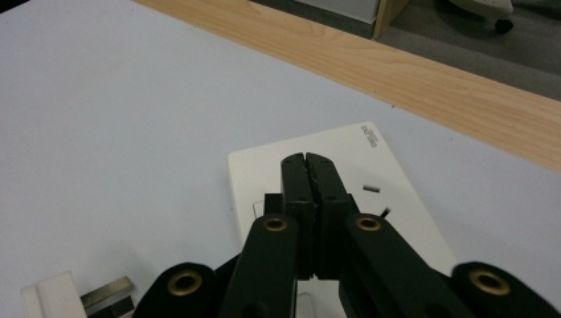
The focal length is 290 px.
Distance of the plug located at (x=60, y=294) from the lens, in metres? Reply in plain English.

From the lens, the plug located at (x=60, y=294) is about 0.111 metres away.

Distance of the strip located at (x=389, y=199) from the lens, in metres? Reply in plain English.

From the lens, the strip located at (x=389, y=199) is about 0.134 metres away.

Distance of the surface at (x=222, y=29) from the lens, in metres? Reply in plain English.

From the lens, the surface at (x=222, y=29) is about 0.311 metres away.

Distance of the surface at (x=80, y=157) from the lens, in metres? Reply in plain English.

From the lens, the surface at (x=80, y=157) is about 0.191 metres away.

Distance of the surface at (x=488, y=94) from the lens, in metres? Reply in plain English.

From the lens, the surface at (x=488, y=94) is about 0.235 metres away.

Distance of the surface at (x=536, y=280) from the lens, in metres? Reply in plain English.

From the lens, the surface at (x=536, y=280) is about 0.134 metres away.

